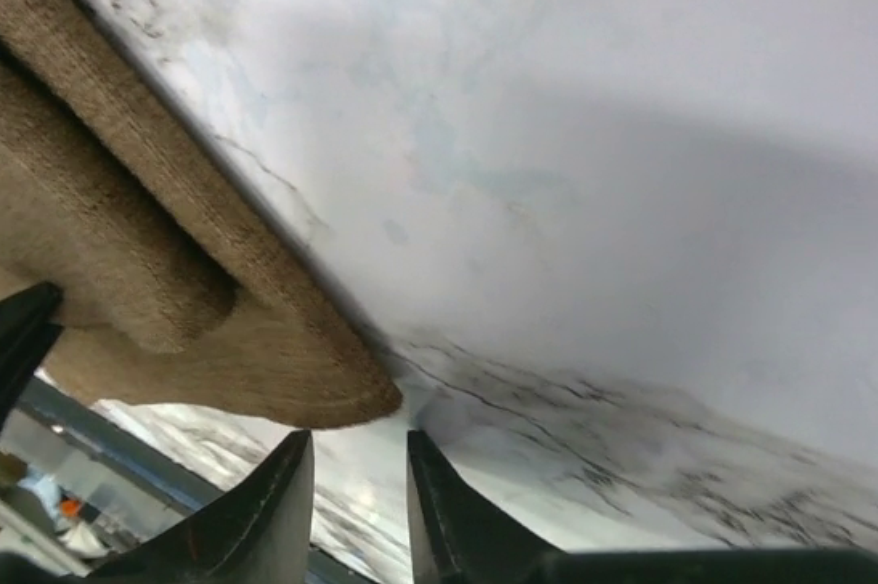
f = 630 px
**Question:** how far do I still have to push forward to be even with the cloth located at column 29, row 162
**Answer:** Something like 14 millimeters.

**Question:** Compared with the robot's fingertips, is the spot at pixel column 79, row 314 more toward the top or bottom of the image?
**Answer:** The spot at pixel column 79, row 314 is nearer the top of the image than the robot's fingertips.

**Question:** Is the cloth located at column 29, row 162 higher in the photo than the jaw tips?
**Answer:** Yes.

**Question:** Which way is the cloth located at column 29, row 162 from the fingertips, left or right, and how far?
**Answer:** 54 millimeters to the left, more or less.

